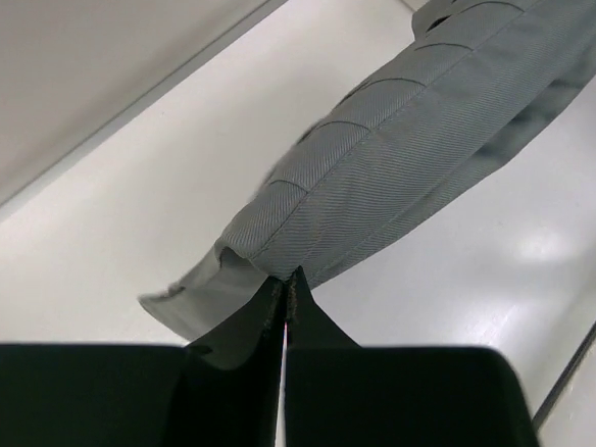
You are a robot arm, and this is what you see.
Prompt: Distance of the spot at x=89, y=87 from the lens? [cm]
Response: 51.9 cm, roughly.

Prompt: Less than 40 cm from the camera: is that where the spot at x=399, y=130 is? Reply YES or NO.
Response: YES

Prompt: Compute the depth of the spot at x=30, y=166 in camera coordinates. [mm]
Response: The spot at x=30, y=166 sits about 543 mm away.

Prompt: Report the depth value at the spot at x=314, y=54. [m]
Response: Its depth is about 0.662 m.

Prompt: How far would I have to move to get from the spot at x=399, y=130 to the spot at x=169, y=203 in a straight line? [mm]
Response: Close to 453 mm.

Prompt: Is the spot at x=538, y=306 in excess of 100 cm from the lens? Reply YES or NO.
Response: NO

